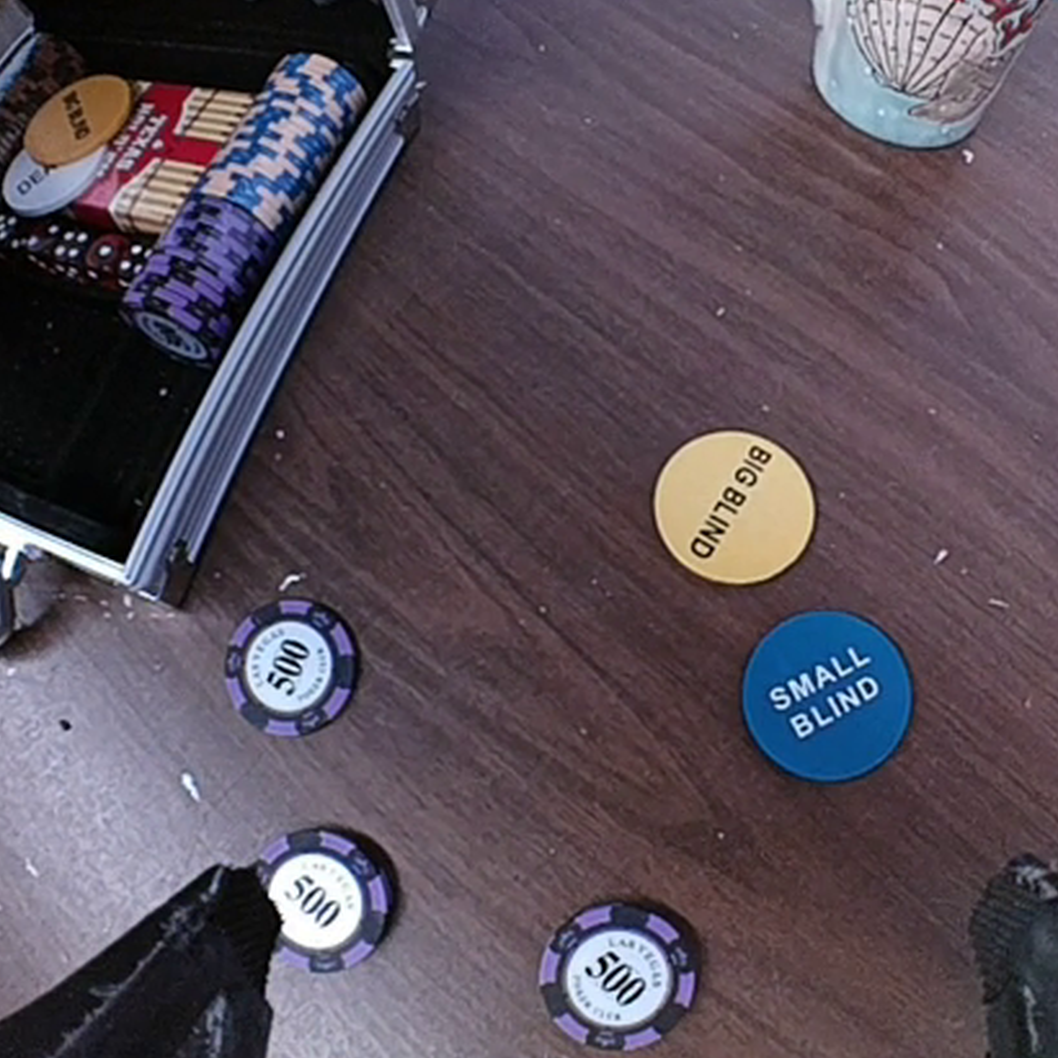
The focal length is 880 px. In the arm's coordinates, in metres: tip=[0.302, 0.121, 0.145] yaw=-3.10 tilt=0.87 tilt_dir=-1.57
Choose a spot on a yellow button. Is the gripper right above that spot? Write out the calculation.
Yellow button: at (734, 507)
Going straight down, the gripper lands at: (602, 886)
Gap right in the picture ≈ 0.039 m
Gap up in the picture ≈ 0.106 m
Picture right, in the arm's axes = (cos(yaw), sin(yaw)) = (cos(-3.10), sin(-3.10)) = (-0.999, -0.042)
Picture up, in the arm's axes = (-sin(yaw), cos(yaw)) = (0.042, -0.999)
Move = gap right × picture right + gap up × picture up = 0.039 × (-0.999, -0.042) + 0.106 × (0.042, -0.999) = (-0.035, -0.108) m
New position = tip + move = (0.302, 0.121) + (-0.035, -0.108) = (0.267, 0.013) m
Distance to move = √((-0.035)² + (-0.108)²) = 0.114 m
Lined up (within 0.02 m)? 0.114 ≥ 0.02, so no
